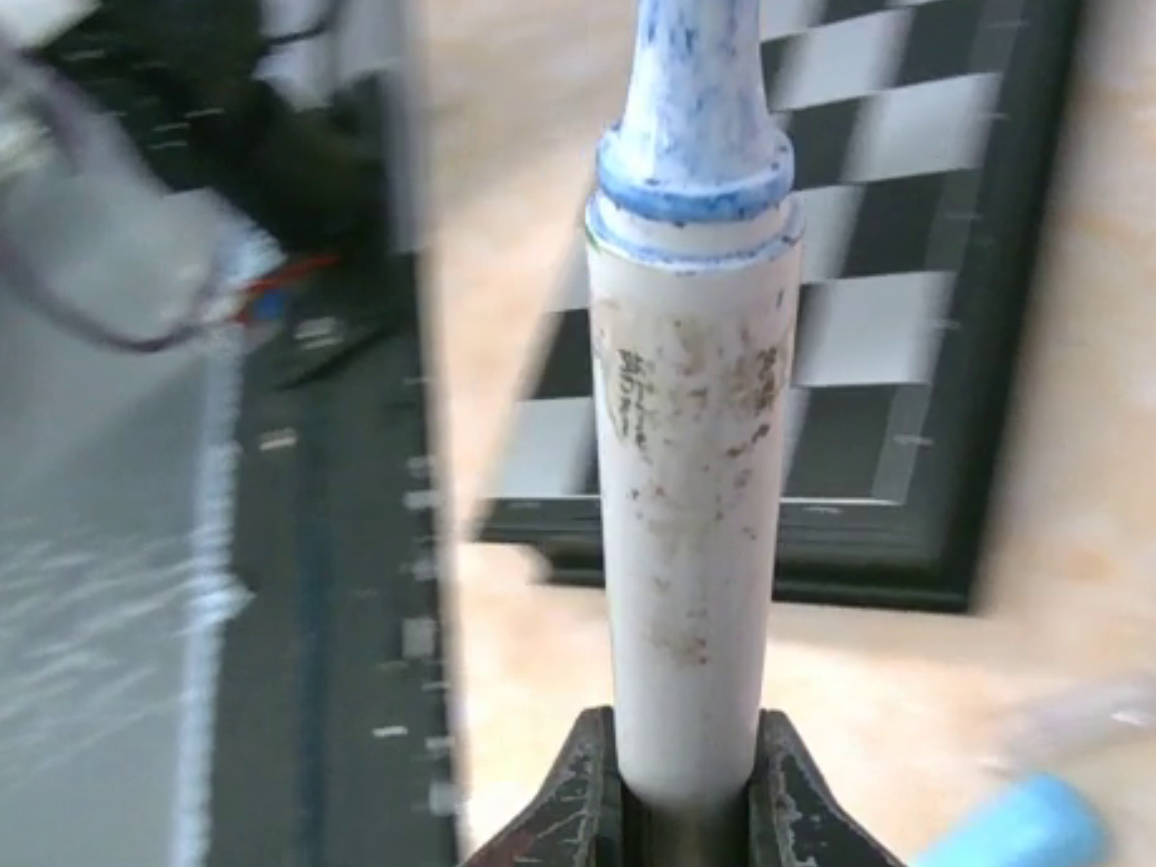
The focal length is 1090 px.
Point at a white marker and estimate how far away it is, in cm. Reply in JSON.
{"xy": [692, 214], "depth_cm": 7.0}
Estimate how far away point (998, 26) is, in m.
0.324
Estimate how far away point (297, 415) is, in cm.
48.7
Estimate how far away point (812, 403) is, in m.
0.302
